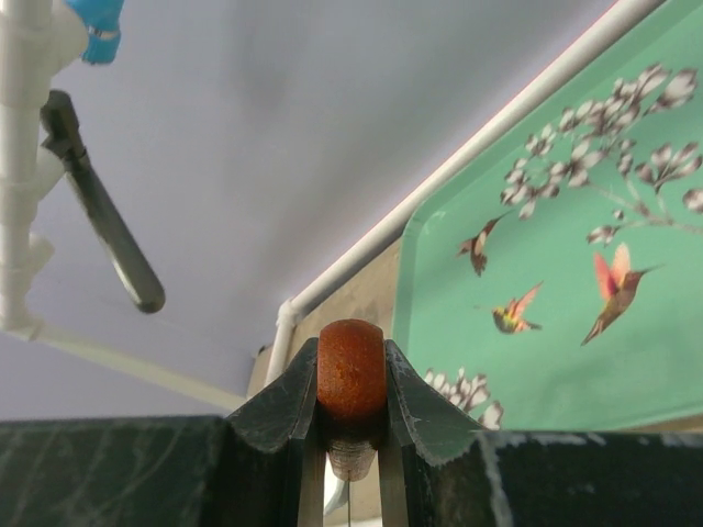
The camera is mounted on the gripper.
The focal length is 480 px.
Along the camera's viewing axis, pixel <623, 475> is 0.039 m out.
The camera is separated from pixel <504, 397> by 0.348 m.
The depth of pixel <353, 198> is 0.630 m.
